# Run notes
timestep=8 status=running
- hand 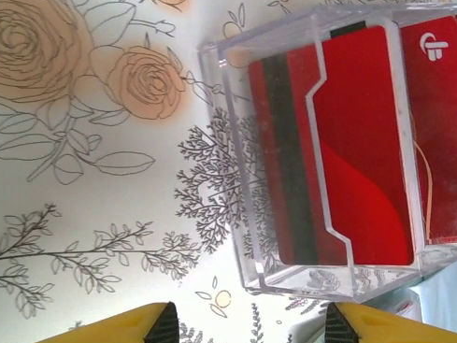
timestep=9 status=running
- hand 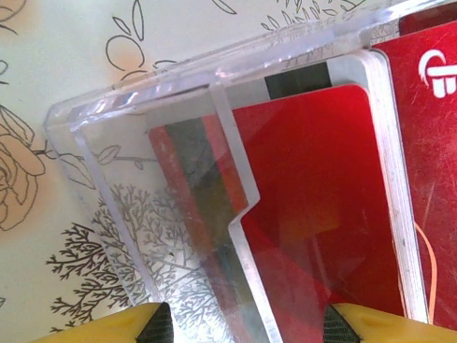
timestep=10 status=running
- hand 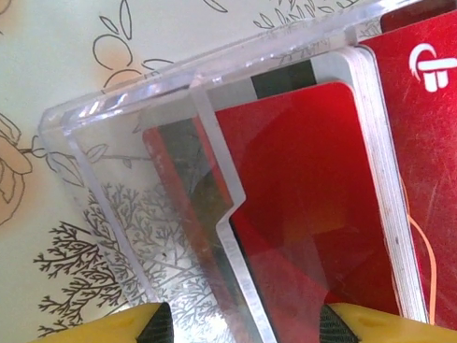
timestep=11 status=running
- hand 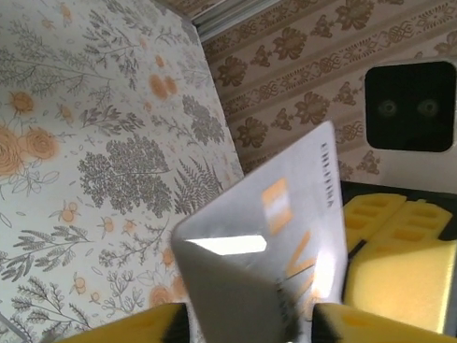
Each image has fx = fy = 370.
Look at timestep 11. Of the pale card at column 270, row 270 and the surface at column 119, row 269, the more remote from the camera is the surface at column 119, row 269.
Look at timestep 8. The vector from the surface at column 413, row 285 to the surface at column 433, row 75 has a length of 0.134 metres.
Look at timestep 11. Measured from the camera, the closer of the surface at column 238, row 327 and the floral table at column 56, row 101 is the surface at column 238, row 327.
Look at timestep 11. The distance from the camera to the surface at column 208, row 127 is 0.653 metres.
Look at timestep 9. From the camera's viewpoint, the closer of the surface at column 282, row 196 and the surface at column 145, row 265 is the surface at column 282, row 196.
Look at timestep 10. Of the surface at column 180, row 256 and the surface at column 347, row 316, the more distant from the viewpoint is the surface at column 180, row 256.
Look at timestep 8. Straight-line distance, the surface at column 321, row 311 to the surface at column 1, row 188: 0.148 metres.
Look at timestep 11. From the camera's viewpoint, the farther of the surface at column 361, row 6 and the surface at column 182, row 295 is the surface at column 361, row 6.
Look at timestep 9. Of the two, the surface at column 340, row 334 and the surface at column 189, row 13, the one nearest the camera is the surface at column 340, row 334.
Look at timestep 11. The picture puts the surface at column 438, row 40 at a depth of 0.621 metres.
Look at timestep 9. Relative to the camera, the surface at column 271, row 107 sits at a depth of 0.073 metres.
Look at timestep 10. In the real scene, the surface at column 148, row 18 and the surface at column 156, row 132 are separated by 0.031 metres, point to point.
